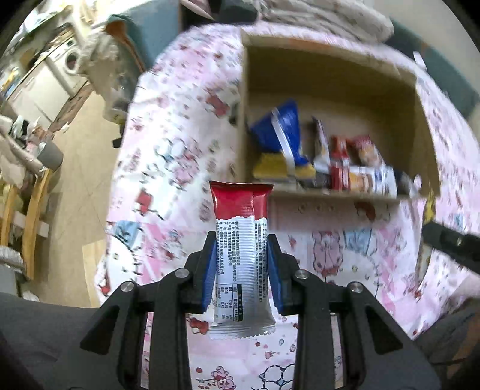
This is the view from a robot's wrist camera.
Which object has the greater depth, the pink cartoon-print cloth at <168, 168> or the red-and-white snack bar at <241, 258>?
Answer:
the pink cartoon-print cloth
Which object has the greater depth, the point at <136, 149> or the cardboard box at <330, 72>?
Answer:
the point at <136, 149>
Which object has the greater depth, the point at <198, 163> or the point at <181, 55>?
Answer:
the point at <181, 55>
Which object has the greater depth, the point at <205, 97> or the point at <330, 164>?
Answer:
the point at <205, 97>
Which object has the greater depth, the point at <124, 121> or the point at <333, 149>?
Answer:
the point at <124, 121>
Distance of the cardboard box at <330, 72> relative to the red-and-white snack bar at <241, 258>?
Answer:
27.1 cm
